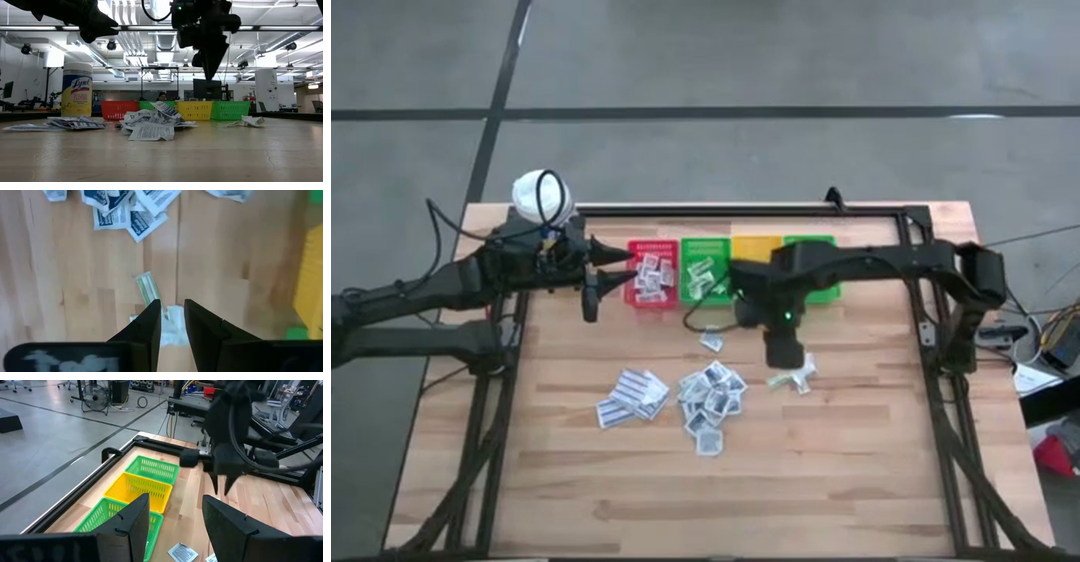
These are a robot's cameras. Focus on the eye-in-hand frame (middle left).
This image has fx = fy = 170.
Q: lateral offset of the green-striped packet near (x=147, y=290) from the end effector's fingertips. It's 2.7 cm left.
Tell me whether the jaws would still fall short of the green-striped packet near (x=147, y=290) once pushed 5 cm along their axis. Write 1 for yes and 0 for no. 1
